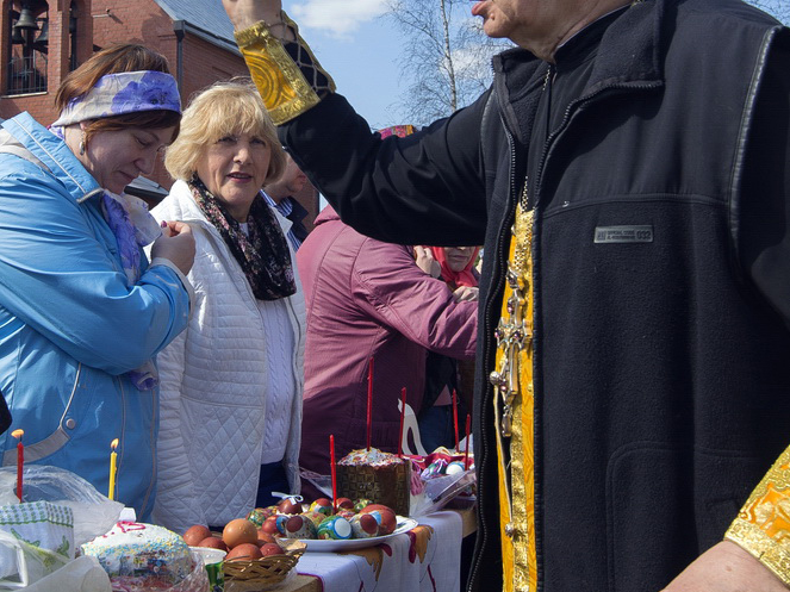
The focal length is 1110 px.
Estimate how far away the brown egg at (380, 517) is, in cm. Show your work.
Edges: (358, 521), (397, 521)
Real size ≈ 11.1 cm
Size in the image = 397 - 358 = 39 px
Distance = focal length · real size / size in the image = 1110 · 11.1 / 39 = 315.9 cm
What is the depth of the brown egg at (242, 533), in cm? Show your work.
Edges: (221, 533), (257, 533)
Real size ≈ 8.8 cm
Size in the image = 257 - 221 = 36 px
Distance = focal length · real size / size in the image = 1110 · 8.8 / 36 = 271.3 cm
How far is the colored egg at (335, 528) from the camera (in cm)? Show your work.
Edges: (318, 529), (353, 529)
Real size ≈ 9.7 cm
Size in the image = 353 - 318 = 35 px
Distance = focal length · real size / size in the image = 1110 · 9.7 / 35 = 307.6 cm
